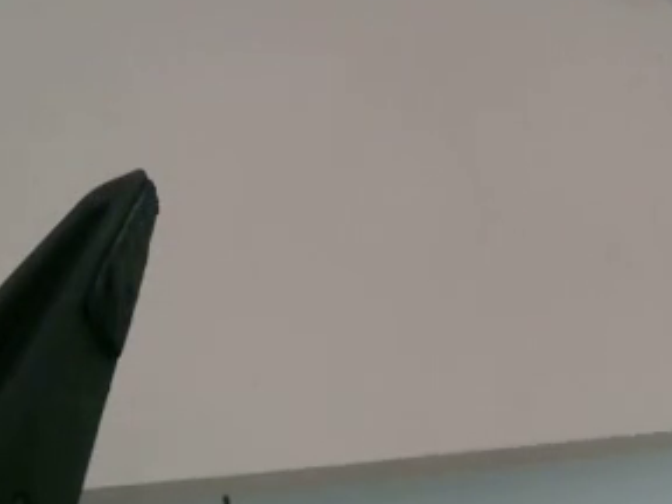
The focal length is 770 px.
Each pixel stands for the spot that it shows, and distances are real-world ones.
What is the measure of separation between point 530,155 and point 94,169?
0.273m

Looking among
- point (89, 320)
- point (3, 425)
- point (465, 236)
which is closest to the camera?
point (3, 425)

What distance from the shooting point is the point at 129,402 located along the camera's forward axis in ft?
1.184

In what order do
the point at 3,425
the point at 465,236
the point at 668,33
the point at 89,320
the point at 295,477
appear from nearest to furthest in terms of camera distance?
1. the point at 3,425
2. the point at 89,320
3. the point at 295,477
4. the point at 465,236
5. the point at 668,33

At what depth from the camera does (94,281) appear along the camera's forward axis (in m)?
0.096

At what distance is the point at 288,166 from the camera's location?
0.474m

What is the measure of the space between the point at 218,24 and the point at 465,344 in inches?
13.62

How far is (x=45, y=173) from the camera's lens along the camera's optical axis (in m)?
0.472

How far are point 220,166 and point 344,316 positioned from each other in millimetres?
139

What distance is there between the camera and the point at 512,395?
0.362 meters

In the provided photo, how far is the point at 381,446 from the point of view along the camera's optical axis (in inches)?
13.59

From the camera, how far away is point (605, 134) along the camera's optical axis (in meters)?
0.497

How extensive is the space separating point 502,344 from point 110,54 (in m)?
0.363

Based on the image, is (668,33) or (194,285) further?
(668,33)

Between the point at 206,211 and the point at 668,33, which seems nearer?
the point at 206,211

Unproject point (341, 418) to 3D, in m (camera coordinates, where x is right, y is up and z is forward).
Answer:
(0.003, -0.076, 0.354)

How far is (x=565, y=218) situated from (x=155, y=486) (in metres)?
0.265

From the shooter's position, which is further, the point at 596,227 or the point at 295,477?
the point at 596,227

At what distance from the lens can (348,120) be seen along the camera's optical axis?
1.669 ft

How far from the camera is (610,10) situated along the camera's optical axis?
0.614 meters

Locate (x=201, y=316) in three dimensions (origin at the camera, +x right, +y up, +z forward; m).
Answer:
(-0.068, -0.032, 0.396)

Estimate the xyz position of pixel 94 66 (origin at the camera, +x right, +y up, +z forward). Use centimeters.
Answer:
(-17.2, 13.4, 55.4)

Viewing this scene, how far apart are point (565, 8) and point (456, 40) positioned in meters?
0.114
